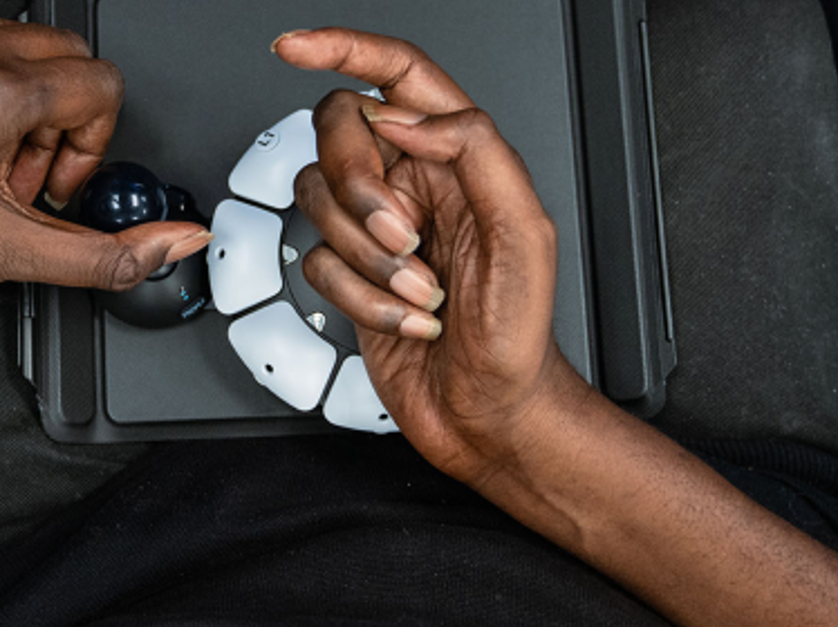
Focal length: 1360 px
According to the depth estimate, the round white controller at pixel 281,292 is 576 millimetres from the camera.
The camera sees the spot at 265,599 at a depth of 552 millimetres.
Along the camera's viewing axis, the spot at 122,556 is 583 millimetres out.
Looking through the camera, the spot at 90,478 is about 629 millimetres away.
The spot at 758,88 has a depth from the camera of 655 millimetres.
